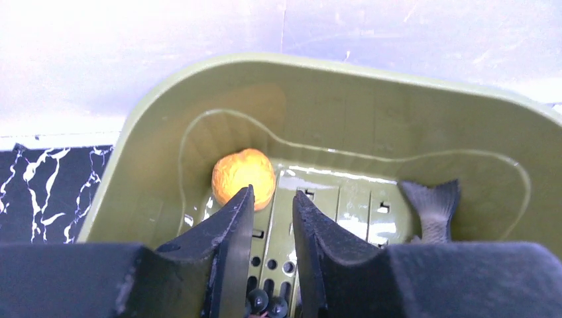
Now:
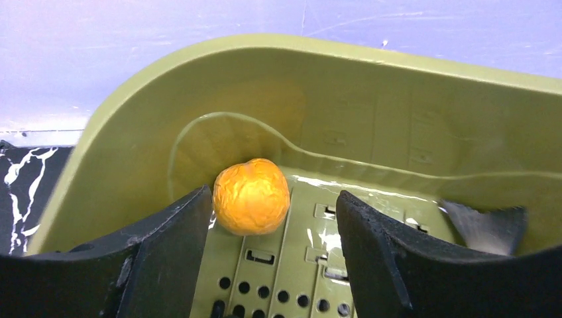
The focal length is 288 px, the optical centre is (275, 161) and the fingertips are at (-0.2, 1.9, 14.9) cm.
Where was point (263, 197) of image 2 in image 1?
[253, 178]
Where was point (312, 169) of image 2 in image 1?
[293, 157]
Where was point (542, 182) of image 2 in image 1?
[471, 159]
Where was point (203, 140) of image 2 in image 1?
[205, 133]
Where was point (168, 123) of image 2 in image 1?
[181, 118]
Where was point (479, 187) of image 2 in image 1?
[427, 167]
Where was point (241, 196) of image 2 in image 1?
[236, 178]
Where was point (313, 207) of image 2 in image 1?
[295, 190]
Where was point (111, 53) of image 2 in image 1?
[124, 65]
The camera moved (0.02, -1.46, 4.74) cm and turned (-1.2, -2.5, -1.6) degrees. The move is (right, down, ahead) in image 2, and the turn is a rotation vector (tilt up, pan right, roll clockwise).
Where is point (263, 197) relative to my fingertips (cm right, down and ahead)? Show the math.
In image 1: (253, 178)
Lens distortion: small
Without the rotation = (253, 178) rotated by (1.2, 2.5, 1.6) degrees = (265, 171)
Parallax in y = 171 - 197 = -26 px
Pixels from centre = 171 - 161 = 10 px
Depth = (focal length · move down - pixels from centre · move ahead) / parallax = (288 · (-1.46) - 10 · 4.74) / (-26) = (-420.48 - 47.4) / (-26) = -467.88 / (-26) = 18.0 cm
Right of the camera = (x - centre x) · depth / focal length = (263 - 275) · 18.0 / 288 = -0.8 cm
Down from the camera = (y - centre y) · depth / focal length = (197 - 161) · 18.0 / 288 = 2.2 cm
From the fingertips = (right, down, depth) - fingertips = (-0.8, 2.2, 18.0) - (-0.2, 1.9, 14.9) = (-0.6, 0.3, 3.1) cm
Between the fingers? no
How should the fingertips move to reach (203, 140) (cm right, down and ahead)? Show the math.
In image 1: (205, 133)
Lens distortion: small
Without the rotation = (205, 133) rotated by (1.2, 2.5, 1.6) degrees = (219, 125)
Parallax in x = 219 - 203 = 16 px
Pixels from centre = 219 - 275 = -56 px
Depth = (focal length · move right - pixels from centre · move ahead) / parallax = (288 · 0.02 - (-56) · 4.74) / 16 = (5.76 - (-265.44)) / 16 = 271.2 / 16 = 16.9 cm
Right of the camera = (x - centre x) · depth / focal length = (203 - 275) · 16.9 / 288 = -4.2 cm
Down from the camera = (y - centre y) · depth / focal length = (140 - 161) · 16.9 / 288 = -1.2 cm
From the fingertips = (right, down, depth) - fingertips = (-4.2, -1.2, 16.9) - (-0.2, 1.9, 14.9) = (-4.0, -3.1, 2.0) cm
Between the fingers? no
